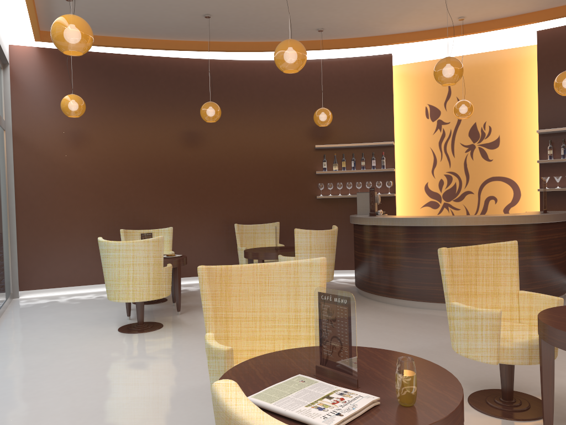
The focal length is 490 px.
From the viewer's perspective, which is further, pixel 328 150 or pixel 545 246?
pixel 328 150

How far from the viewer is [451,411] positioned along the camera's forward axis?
4.93 ft

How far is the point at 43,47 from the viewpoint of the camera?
7507 mm

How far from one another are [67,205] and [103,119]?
146 centimetres

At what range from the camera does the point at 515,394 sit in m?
3.26

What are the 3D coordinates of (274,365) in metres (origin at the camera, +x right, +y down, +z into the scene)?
(-0.03, 0.62, 1.98)

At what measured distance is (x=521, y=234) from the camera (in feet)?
18.5

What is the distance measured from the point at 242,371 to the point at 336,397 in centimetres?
47

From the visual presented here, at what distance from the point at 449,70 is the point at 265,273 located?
3308 mm

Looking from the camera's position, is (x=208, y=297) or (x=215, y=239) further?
(x=215, y=239)

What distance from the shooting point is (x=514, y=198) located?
8.31 metres

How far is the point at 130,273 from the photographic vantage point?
5004mm

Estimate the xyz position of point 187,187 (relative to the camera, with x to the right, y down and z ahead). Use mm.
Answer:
(-1614, -416, 8295)

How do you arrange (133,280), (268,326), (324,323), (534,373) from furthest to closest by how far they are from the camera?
(133,280), (534,373), (268,326), (324,323)

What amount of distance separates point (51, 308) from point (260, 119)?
4.44 m

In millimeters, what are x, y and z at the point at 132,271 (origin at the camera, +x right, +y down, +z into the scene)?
(-1538, 607, 5004)

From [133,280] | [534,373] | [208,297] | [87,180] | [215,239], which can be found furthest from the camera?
[215,239]

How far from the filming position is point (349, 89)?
8520mm

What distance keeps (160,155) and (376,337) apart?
4.99 meters

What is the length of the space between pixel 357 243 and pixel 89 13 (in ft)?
16.0

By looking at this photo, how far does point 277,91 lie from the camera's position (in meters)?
8.56

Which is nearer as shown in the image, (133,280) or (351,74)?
(133,280)

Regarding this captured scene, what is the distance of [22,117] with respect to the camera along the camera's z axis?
740 cm
